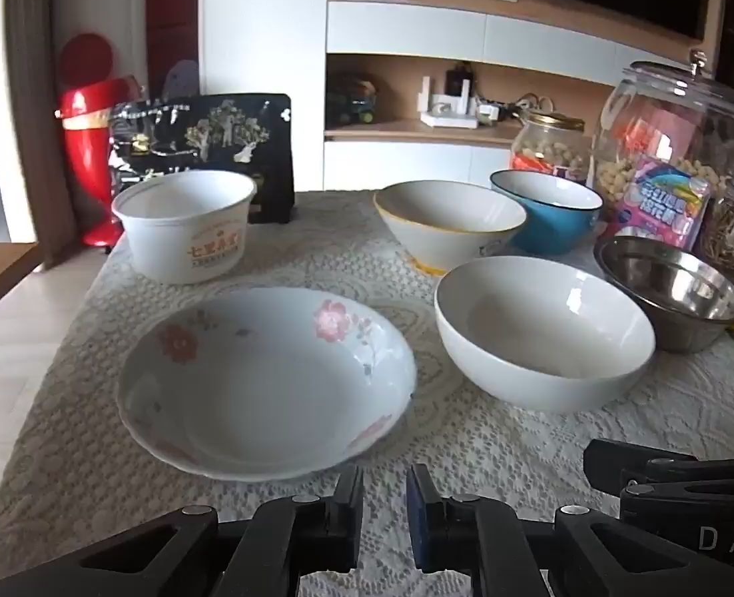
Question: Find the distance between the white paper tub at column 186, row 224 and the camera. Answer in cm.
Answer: The white paper tub at column 186, row 224 sits 42.2 cm from the camera.

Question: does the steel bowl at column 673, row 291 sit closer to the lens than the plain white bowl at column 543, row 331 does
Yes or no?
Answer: no

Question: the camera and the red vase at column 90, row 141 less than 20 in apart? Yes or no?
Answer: no

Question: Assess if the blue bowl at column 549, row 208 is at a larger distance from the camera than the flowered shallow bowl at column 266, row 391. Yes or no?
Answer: yes

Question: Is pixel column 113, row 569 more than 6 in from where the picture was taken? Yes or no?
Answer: no

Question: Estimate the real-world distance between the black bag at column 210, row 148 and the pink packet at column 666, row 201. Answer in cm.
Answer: The Euclidean distance from the black bag at column 210, row 148 to the pink packet at column 666, row 201 measures 55.9 cm.

